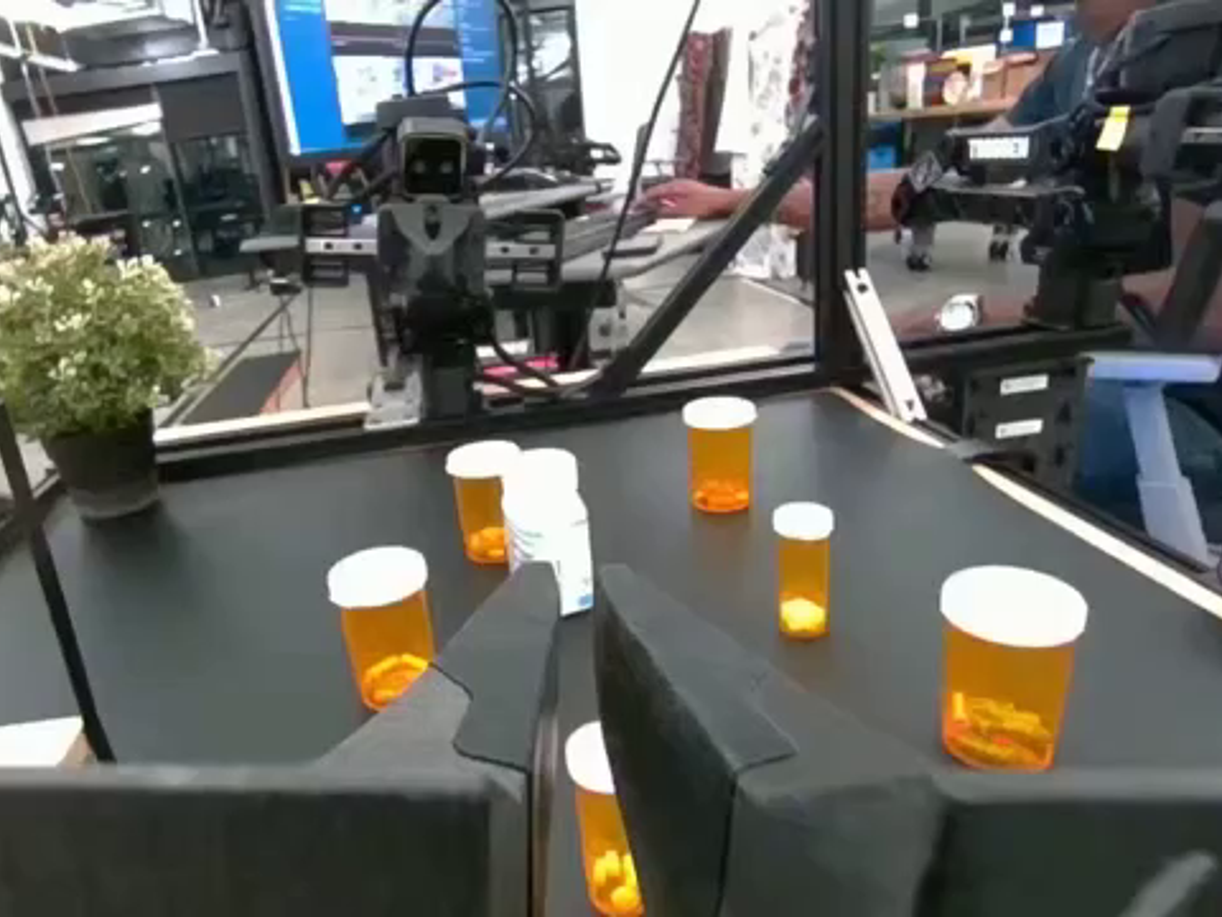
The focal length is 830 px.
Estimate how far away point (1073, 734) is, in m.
0.319
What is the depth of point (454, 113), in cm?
61.7
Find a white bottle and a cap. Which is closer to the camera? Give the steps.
White bottle: at (543, 508), depth ≈ 43.1 cm
Cap: at (378, 574), depth ≈ 38.1 cm
Depths: 38.1 < 43.1
Closer to the camera: cap
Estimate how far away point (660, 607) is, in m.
0.089
